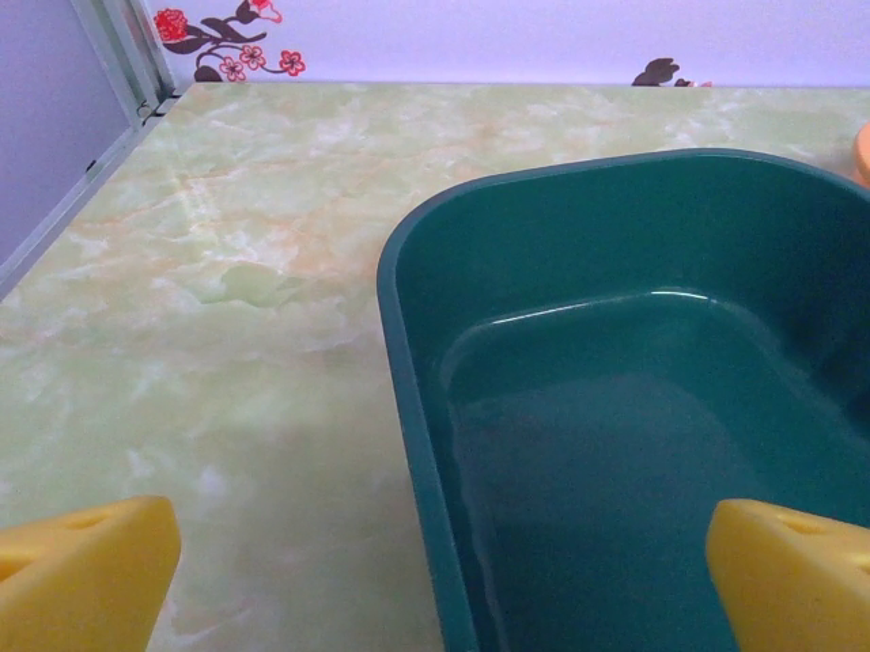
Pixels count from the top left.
For the next grasp on the teal tub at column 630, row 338, shift left or shift right? Answer: right
What is the projected distance from the fingertips to the teal tub along the approach direction? Report lengths in centimeters. Roughly is fine. Answer: ~11 centimeters
